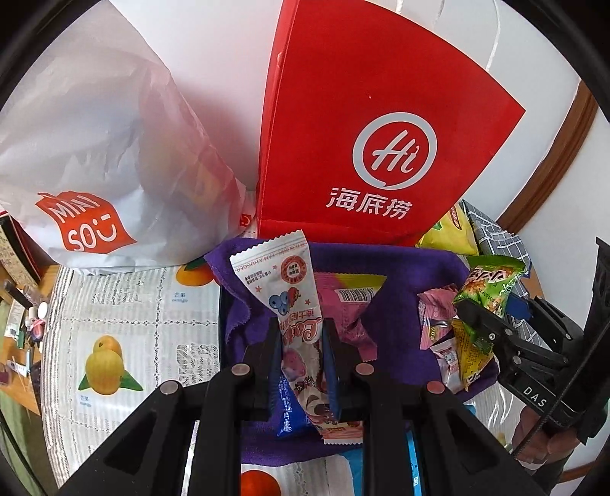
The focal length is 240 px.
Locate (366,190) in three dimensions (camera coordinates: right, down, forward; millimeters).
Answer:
(64, -72, 215)

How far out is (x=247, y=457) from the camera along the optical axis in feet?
0.427

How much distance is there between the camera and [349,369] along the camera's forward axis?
0.079 metres

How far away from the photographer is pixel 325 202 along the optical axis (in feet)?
0.739

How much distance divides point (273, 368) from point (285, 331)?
0.028 meters

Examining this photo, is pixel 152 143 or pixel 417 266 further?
pixel 417 266

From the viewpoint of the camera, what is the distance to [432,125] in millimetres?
149

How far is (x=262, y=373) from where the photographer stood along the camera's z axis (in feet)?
0.258

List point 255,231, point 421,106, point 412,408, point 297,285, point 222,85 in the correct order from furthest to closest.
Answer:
point 255,231, point 222,85, point 421,106, point 297,285, point 412,408

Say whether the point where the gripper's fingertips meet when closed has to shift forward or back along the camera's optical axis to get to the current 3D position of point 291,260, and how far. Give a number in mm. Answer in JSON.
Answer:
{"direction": "back", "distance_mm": 20}

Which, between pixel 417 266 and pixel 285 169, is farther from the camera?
pixel 417 266

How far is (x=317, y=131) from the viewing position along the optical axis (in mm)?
158

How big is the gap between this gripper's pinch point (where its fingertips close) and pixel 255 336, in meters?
0.100

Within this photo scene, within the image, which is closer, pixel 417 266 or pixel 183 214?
pixel 183 214

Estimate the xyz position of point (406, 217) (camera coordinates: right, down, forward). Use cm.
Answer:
(12.3, -5.5, 24.8)

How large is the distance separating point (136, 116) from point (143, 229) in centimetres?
9.2

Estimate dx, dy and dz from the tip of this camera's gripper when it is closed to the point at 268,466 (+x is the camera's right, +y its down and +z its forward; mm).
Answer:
(-25, 126, 5)

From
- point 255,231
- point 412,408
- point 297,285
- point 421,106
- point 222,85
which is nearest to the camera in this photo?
point 412,408

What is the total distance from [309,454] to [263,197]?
22.8cm

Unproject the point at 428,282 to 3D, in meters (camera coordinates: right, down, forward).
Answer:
(0.182, 0.024, 0.299)

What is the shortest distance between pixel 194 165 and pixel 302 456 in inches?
9.85

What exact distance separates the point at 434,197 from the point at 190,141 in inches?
9.80

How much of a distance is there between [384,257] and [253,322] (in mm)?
173

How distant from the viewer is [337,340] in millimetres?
97

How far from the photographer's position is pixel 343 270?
0.277 m

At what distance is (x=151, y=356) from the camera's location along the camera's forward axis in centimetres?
18.2

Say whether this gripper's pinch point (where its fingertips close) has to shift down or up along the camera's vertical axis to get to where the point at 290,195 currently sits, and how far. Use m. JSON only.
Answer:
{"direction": "up", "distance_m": 0.100}
